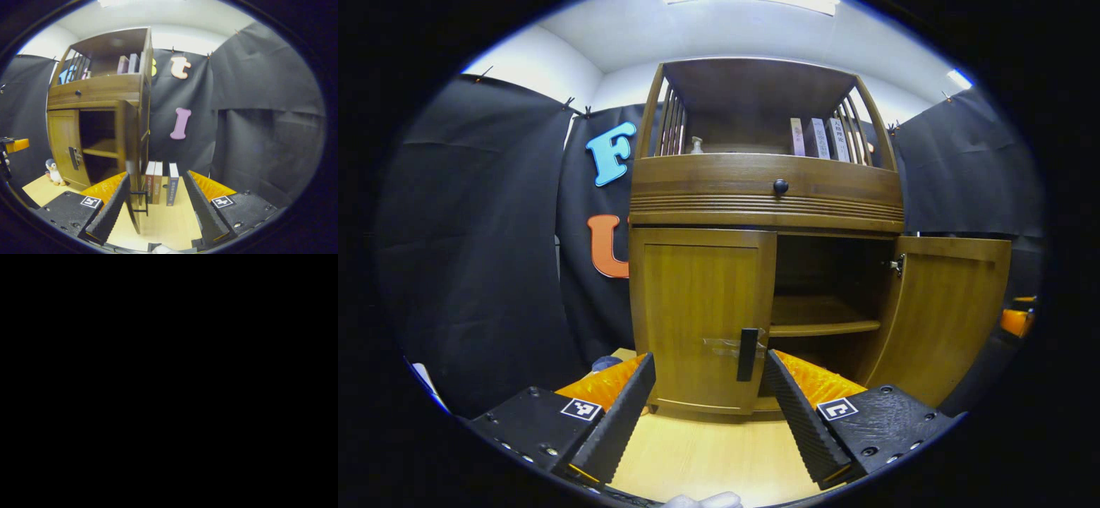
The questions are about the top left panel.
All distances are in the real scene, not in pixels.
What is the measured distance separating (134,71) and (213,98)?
836 mm

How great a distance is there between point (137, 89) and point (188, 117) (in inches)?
29.74

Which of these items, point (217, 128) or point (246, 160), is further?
point (217, 128)

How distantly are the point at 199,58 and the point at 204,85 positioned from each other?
0.404 metres

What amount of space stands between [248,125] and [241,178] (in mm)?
403

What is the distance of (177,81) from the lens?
3.499 feet

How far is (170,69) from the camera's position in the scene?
104.5 cm

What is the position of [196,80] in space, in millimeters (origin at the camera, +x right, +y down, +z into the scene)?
(300, -570, 1092)

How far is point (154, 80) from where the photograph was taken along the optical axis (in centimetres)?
103.5

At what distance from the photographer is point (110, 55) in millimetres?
676

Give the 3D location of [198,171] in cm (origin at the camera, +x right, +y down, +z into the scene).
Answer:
(36.1, 59.0, 119.4)

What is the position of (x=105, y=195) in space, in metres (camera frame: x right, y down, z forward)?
(-0.059, 0.076, 0.077)

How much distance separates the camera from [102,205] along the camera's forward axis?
2.32 inches

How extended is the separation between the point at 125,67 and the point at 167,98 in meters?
0.548

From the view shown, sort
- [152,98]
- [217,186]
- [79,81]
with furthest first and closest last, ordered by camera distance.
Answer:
[152,98]
[79,81]
[217,186]

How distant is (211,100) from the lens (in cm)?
113.1

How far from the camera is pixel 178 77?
107.1 centimetres

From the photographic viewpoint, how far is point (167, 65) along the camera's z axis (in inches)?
40.88

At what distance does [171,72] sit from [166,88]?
0.217 m

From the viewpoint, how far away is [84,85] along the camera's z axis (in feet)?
1.370

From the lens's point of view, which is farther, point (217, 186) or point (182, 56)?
point (182, 56)

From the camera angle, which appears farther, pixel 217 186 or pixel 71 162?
pixel 71 162

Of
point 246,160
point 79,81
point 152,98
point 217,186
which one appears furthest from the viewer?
point 152,98
